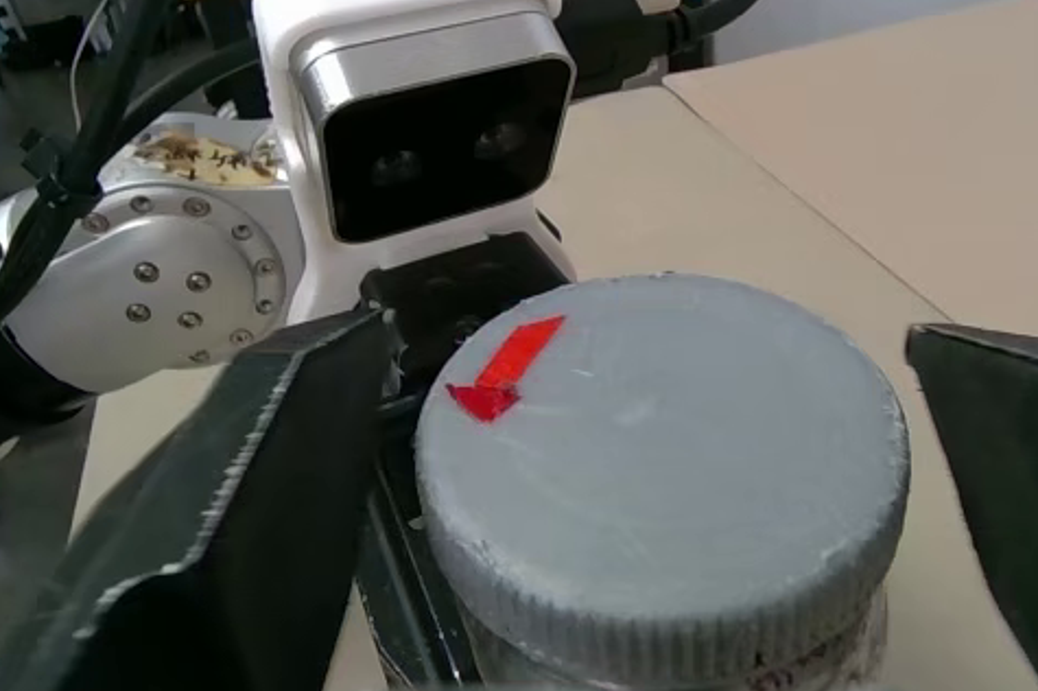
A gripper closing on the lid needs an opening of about 4.8 cm.
